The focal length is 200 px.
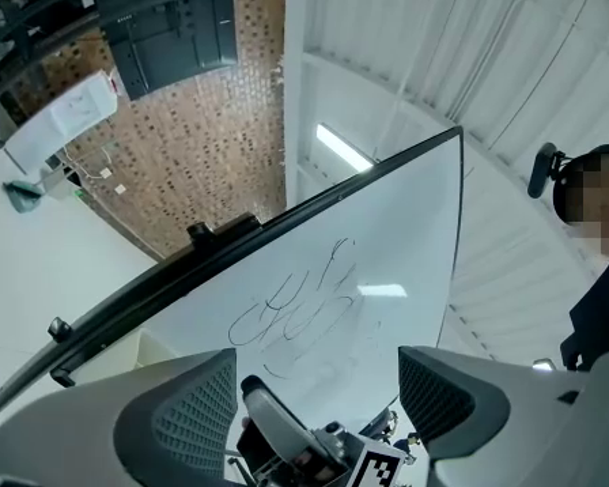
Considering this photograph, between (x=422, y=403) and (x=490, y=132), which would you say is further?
(x=490, y=132)

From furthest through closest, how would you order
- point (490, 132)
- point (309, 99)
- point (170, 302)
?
point (309, 99)
point (490, 132)
point (170, 302)

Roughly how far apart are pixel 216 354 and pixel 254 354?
23.2 cm

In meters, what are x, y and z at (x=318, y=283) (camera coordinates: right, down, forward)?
(0.021, 0.060, 0.300)

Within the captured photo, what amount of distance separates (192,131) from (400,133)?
6.914ft

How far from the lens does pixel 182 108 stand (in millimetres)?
1618

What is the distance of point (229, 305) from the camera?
23.4 centimetres

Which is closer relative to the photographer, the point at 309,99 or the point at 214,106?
the point at 214,106

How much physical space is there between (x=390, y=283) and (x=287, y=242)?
282 millimetres

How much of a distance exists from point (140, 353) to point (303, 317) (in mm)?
221

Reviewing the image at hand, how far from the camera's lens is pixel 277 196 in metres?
3.675

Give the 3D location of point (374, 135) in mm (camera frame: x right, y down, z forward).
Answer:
(721, -1143, 1934)

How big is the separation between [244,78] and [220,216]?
1.975 m

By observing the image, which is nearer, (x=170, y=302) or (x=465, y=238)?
(x=170, y=302)

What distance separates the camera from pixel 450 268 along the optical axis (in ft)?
2.107

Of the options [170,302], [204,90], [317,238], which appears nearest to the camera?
[170,302]

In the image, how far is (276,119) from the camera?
7.950 feet

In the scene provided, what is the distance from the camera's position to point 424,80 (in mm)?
1241

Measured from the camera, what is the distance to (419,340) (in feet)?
2.349

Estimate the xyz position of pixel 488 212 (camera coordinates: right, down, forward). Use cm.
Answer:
(158.1, -27.2, 137.3)

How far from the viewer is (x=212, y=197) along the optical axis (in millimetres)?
2734

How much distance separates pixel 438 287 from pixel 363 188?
0.564 metres

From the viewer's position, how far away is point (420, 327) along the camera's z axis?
0.657m
